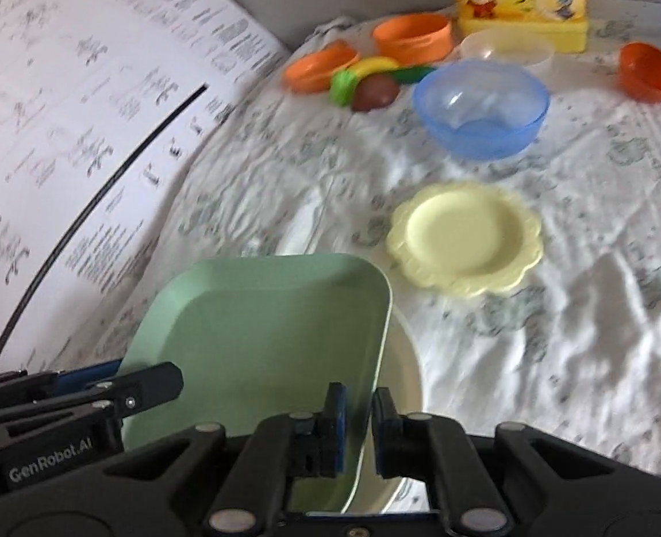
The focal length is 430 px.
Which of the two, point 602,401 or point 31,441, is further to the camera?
point 602,401

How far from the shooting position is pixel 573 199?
257 mm

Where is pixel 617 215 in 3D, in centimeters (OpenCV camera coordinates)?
(19.1, -3.8, 23.8)

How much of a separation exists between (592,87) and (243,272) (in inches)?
14.03

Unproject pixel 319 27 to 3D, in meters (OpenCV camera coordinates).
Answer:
(-0.021, -0.362, 0.570)

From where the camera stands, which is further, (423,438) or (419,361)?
(419,361)

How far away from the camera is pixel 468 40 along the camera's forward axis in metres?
0.36

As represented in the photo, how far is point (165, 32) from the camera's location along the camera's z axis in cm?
52.8

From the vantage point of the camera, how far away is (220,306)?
20.5 cm

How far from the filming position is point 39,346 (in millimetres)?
350

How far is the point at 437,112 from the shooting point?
31.8cm

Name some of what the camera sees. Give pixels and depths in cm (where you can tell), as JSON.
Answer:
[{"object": "wrinkled white cloth", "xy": [627, 315], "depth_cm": 19.1}, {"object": "small orange cup", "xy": [648, 70], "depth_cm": 28.9}, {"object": "scalloped yellow plate", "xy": [466, 237], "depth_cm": 26.4}, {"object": "clear blue bowl", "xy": [481, 104]}]

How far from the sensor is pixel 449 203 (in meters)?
0.28

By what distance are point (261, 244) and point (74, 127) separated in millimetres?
308

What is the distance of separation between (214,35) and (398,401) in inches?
24.23

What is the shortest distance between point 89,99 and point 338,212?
14.58 inches

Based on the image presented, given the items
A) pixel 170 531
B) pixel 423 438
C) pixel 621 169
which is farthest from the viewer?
pixel 621 169

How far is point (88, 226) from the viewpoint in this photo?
404 mm
